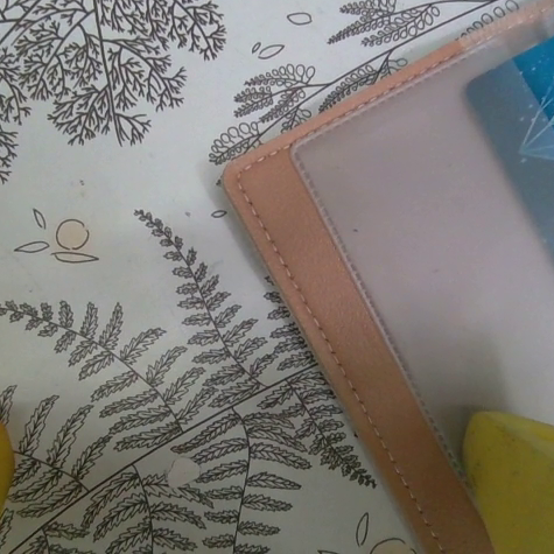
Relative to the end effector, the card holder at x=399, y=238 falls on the right.
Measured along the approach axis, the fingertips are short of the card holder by 2.3 centimetres.
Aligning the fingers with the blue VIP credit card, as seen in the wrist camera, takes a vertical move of 6.3 centimetres up.
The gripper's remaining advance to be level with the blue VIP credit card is 2.9 centimetres.
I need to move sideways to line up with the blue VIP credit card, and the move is 6.1 centimetres right.
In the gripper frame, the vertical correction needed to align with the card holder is 3.6 centimetres up.
